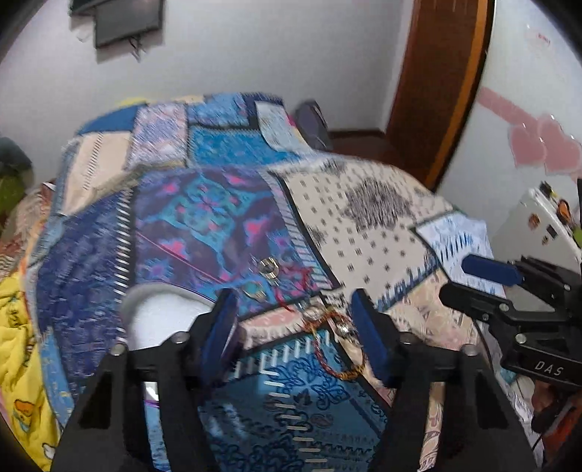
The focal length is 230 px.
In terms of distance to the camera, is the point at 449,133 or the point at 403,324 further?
the point at 449,133

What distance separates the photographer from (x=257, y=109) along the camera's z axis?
2.141 feet

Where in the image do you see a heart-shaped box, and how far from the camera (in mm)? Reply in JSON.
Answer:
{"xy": [159, 315], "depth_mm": 152}

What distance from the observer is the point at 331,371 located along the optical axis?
158 millimetres

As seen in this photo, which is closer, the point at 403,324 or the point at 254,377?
the point at 254,377

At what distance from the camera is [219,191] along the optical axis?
274mm

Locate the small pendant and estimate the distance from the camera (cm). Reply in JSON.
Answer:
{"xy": [254, 290], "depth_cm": 21.3}

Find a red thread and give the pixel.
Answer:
(281, 298)

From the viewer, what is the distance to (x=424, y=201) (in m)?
0.289

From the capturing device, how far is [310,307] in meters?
0.205

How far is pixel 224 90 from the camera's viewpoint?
46.31 inches

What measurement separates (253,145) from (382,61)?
5.744 feet

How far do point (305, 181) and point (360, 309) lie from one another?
0.790 feet

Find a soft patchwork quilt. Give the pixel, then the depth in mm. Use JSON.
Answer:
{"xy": [367, 219], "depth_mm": 271}

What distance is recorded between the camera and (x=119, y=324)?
0.153 m

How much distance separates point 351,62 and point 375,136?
0.846 meters

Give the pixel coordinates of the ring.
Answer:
(269, 267)

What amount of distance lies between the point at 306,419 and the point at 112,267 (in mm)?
233

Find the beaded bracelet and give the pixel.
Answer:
[339, 347]

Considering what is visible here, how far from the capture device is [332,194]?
1.036ft

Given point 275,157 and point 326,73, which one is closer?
point 275,157

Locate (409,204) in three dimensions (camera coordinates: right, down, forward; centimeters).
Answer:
(16.1, -4.3, 27.9)

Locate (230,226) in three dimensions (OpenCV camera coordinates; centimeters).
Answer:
(-6.7, -1.0, 24.7)
